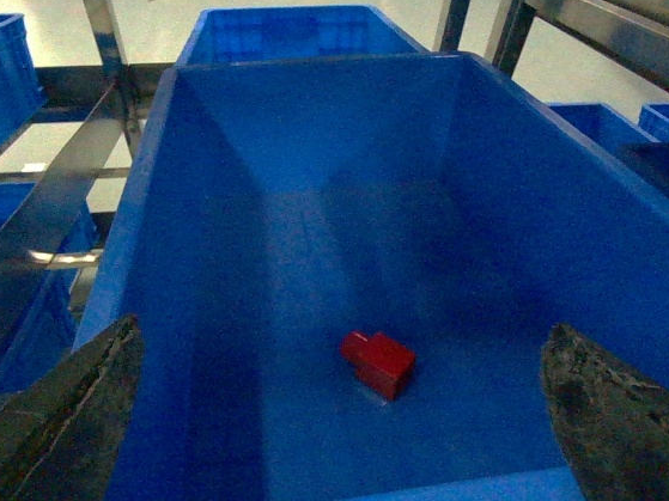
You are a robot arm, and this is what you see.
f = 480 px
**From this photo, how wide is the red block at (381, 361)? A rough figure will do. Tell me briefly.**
My estimate is 6 centimetres.

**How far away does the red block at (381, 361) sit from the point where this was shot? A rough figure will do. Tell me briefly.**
About 37 centimetres from the camera.

